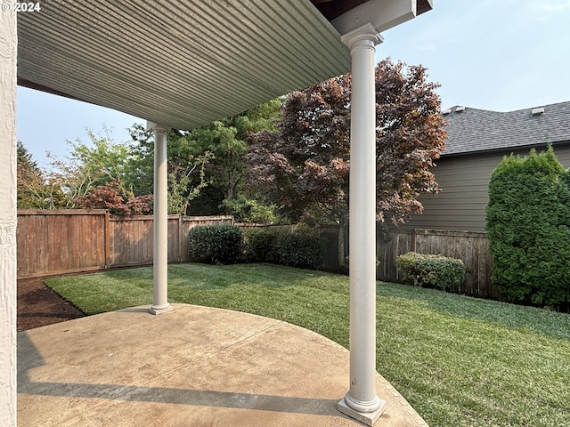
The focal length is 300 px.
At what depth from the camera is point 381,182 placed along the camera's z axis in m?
6.86

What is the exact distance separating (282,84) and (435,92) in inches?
228

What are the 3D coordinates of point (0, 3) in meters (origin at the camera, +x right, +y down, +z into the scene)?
(-0.68, -0.51, 0.71)

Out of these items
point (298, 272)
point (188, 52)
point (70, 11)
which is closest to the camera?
point (70, 11)

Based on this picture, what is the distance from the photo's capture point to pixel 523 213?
17.1 feet

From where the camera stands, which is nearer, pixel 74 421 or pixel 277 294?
pixel 74 421

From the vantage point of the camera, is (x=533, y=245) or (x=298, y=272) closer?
(x=533, y=245)

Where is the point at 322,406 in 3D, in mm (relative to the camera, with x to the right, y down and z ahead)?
(260, 1327, 2039)

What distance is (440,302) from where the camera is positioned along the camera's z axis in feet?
15.5

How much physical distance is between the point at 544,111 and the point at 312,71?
29.7 feet

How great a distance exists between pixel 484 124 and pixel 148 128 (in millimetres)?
9391

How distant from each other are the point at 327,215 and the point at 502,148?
4.62 meters

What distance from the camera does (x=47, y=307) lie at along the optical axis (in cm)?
457

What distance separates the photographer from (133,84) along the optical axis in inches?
111

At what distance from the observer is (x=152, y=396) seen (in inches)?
85.9

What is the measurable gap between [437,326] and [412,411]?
1926mm

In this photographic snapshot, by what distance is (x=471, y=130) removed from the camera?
9.00 m

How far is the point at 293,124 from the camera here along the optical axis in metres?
7.76

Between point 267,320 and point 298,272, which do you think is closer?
point 267,320

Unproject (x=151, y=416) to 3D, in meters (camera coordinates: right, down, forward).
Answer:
(-0.88, 1.35, 1.96)

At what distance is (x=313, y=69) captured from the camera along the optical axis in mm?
2600

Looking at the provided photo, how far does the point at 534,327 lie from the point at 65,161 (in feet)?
39.3

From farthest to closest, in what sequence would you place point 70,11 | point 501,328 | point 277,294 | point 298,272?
1. point 298,272
2. point 277,294
3. point 501,328
4. point 70,11
